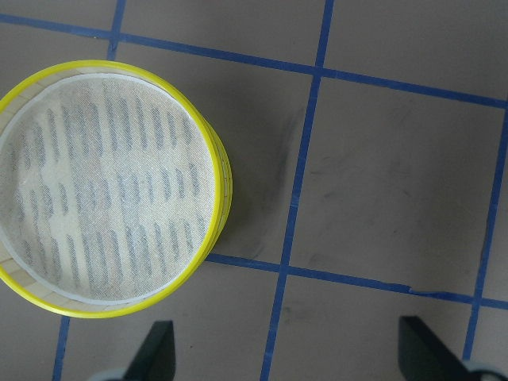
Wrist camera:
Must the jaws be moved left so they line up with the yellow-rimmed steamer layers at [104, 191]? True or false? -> true
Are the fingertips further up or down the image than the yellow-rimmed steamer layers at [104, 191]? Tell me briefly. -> In the image, the fingertips appear further down.
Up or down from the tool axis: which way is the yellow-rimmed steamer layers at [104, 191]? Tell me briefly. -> Go up.
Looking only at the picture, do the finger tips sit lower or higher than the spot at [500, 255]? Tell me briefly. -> In the picture, the finger tips appear lower than the spot at [500, 255].
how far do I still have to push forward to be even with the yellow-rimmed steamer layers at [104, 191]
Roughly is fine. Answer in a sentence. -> In the gripper's forward direction, the gap from the tips to the yellow-rimmed steamer layers at [104, 191] measures 19 centimetres.
